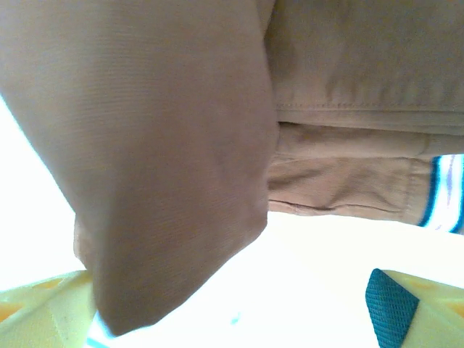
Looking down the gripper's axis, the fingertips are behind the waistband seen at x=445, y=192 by 6.8 cm.
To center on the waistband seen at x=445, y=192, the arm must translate right.
